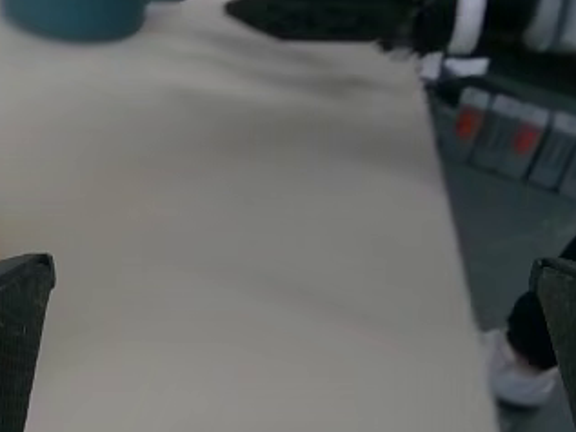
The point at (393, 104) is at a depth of 38.2 centimetres.
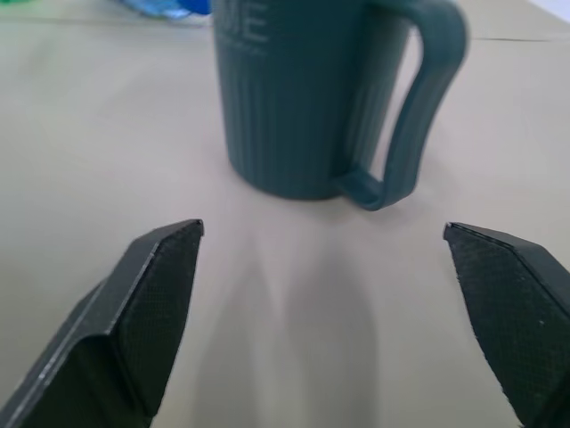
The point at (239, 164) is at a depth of 17.0 centimetres.
